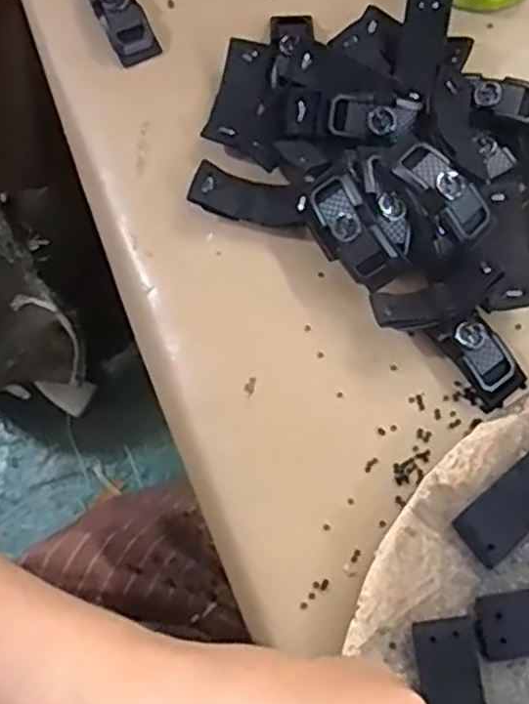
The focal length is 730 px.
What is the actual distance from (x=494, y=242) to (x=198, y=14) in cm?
23.3

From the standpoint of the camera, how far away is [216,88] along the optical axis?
0.41 meters

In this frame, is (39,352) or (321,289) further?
(39,352)

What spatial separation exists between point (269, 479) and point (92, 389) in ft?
2.54

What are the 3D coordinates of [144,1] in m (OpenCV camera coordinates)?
(-0.073, -0.212, 0.433)

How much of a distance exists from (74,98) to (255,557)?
10.80 inches

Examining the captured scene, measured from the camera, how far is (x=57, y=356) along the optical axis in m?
0.96

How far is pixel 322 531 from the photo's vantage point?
34.5 cm

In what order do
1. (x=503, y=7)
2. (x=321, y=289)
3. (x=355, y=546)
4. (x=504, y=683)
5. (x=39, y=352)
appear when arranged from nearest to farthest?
(x=504, y=683), (x=355, y=546), (x=321, y=289), (x=503, y=7), (x=39, y=352)

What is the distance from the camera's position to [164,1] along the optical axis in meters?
0.44

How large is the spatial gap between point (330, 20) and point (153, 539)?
0.33 metres

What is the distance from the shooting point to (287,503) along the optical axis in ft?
1.15

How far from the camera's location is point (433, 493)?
1.085 feet

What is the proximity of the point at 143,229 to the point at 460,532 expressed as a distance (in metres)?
0.22

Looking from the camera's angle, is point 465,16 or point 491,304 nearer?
point 491,304

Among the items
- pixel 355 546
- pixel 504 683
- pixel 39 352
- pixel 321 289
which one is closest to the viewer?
pixel 504 683

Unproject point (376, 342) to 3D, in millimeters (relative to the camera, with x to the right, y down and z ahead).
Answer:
(57, -5, 367)

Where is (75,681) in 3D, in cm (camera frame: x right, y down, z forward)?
(-5.5, 9.6, 22.8)

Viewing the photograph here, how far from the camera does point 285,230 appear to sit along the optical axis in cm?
38.7

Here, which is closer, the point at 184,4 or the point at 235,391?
the point at 235,391

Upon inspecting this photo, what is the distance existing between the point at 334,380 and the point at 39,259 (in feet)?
1.87

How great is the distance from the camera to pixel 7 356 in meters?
0.90

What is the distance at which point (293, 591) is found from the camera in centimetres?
33.8
